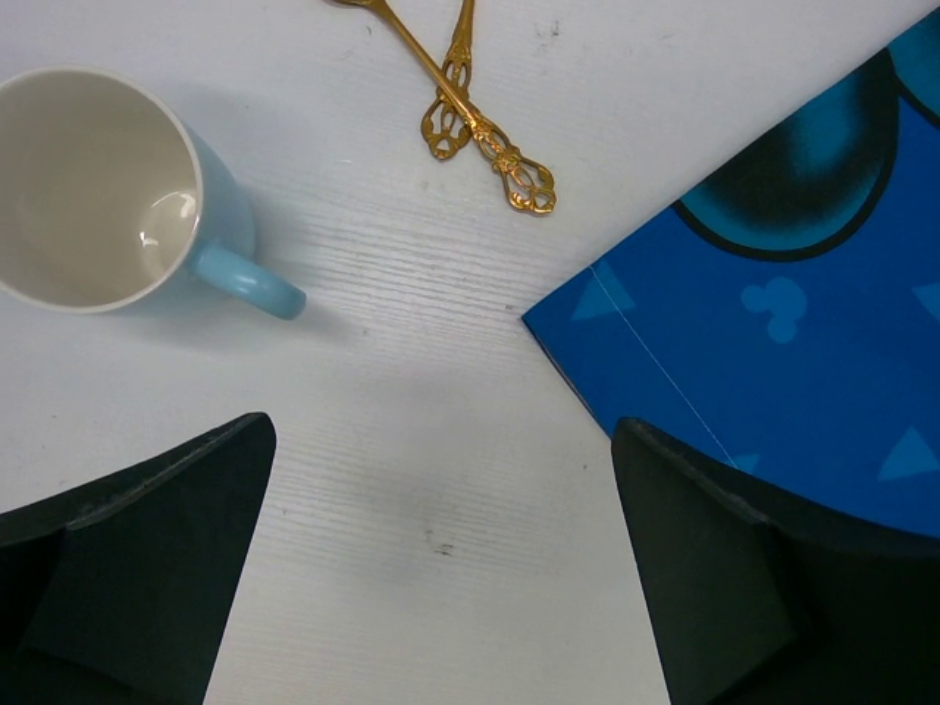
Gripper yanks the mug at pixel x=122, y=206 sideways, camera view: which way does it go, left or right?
right
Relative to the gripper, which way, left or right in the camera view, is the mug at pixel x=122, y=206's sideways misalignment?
left
